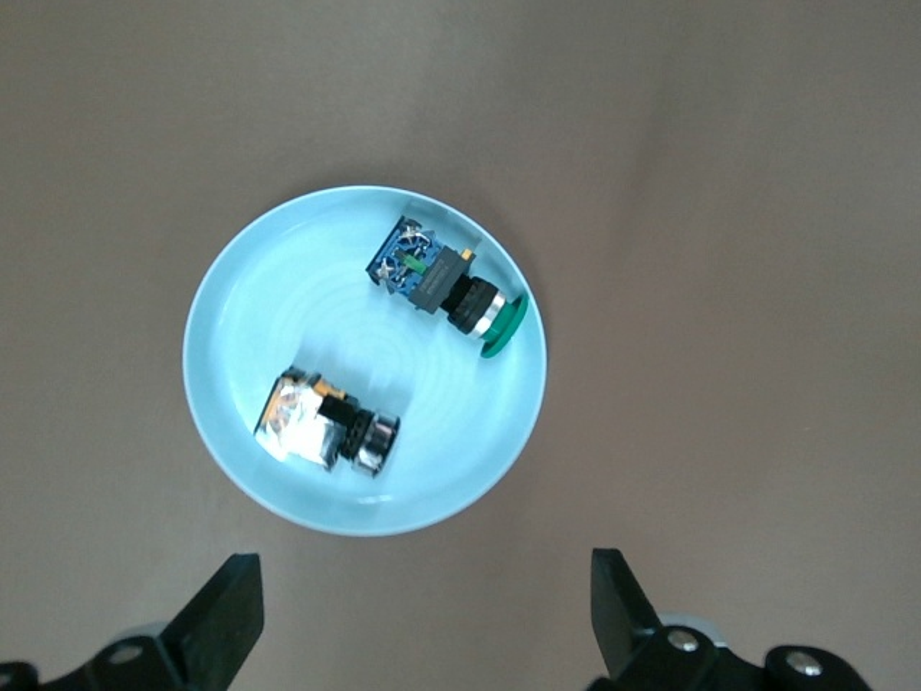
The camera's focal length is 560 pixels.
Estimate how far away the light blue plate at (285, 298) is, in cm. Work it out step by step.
Real size ~ 18.4 cm
Edges: (183, 361), (546, 361)
Apparent size = 546 - 183 = 363 px
Depth = focal length * real size / apparent size = 560 * 18.4 / 363 = 28.4 cm
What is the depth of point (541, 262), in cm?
30.4
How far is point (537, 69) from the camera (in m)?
0.285
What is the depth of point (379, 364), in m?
0.304
